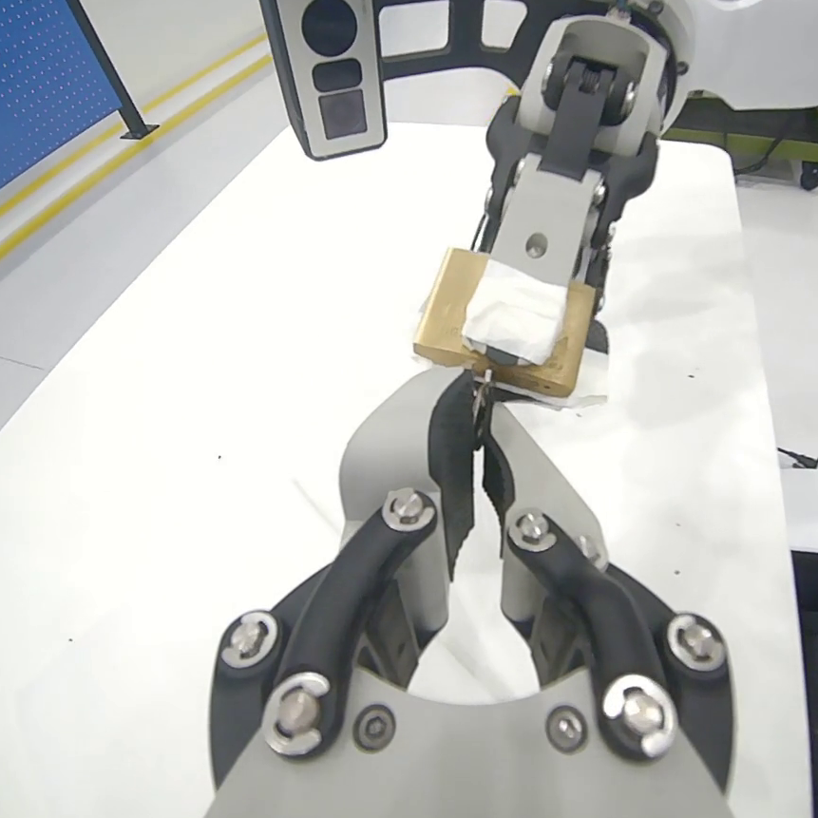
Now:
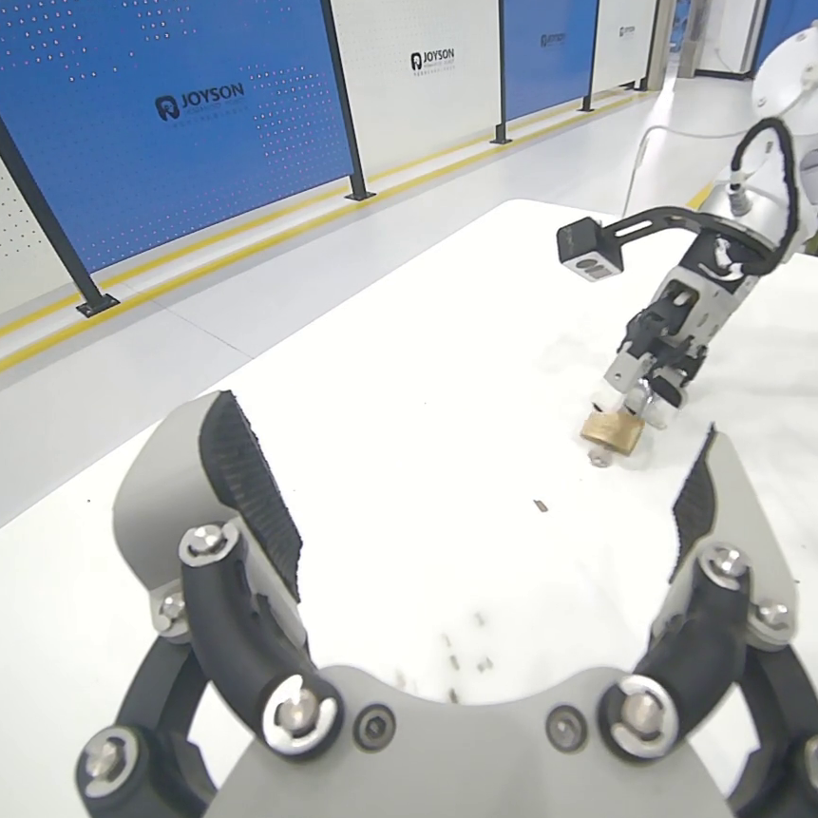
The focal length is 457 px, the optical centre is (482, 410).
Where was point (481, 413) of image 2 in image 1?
[291, 448]
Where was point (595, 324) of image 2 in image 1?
[415, 281]
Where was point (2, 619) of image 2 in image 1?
out of view
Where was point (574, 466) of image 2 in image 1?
hidden
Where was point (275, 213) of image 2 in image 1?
[37, 179]
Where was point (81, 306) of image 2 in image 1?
out of view
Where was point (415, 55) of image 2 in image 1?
out of view
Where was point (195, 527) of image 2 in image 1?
moved
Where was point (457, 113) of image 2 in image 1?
[233, 4]
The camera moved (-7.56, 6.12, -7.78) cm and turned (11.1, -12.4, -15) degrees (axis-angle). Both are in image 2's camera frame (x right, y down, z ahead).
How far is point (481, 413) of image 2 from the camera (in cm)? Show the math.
Same point in image 1: (291, 448)
Lens distortion: small
With the camera's turn undone = (291, 448) rotated by (-11.1, 12.4, 15) degrees = (381, 497)
Parallax in x = 381 - 481 = -100 px
Pixels from centre = 381 - 482 = -101 px
Depth = (focal length * move right - pixels from centre * move ahead) / parallax = (457 * (-7.56) - (-101) * (-7.78)) / (-100) = (-3454.92 - 785.78) / (-100) = -4240.7 / (-100) = 42.4 cm
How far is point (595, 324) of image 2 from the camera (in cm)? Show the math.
Same point in image 1: (415, 281)
Lens distortion: small
With the camera's turn undone = (415, 281) rotated by (-11.1, 12.4, 15) degrees = (537, 373)
Parallax in x = 537 - 595 = -58 px
Pixels from centre = 537 - 482 = 55 px
Depth = (focal length * move right - pixels from centre * move ahead) / parallax = (457 * (-7.56) - 55 * (-7.78)) / (-58) = (-3454.92 - (-427.9)) / (-58) = -3027.02 / (-58) = 52.2 cm
